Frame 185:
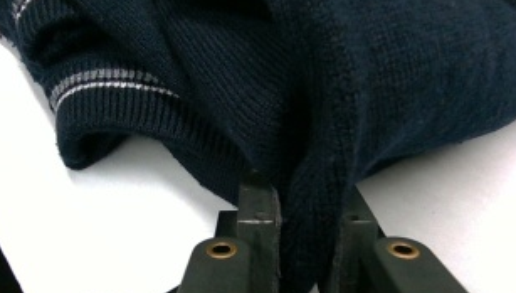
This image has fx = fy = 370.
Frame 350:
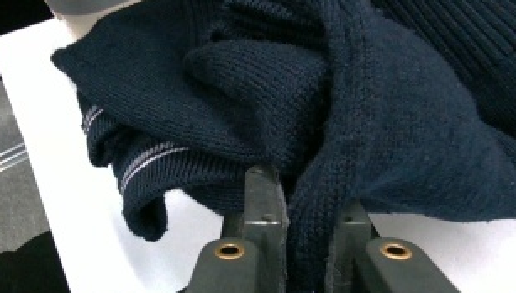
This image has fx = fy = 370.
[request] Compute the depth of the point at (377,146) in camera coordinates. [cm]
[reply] Approx. 8.1 centimeters.
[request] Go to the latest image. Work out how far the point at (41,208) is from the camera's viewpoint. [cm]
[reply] Approx. 106.6 centimeters.
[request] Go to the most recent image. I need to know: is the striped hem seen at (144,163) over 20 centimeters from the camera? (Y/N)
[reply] N.
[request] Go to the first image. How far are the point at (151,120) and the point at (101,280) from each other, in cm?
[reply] Approx. 6.3 centimeters.
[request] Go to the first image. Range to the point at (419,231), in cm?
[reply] Approx. 13.9 centimeters.
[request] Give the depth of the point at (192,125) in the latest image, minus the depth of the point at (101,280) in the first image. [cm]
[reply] -2.6 centimeters.
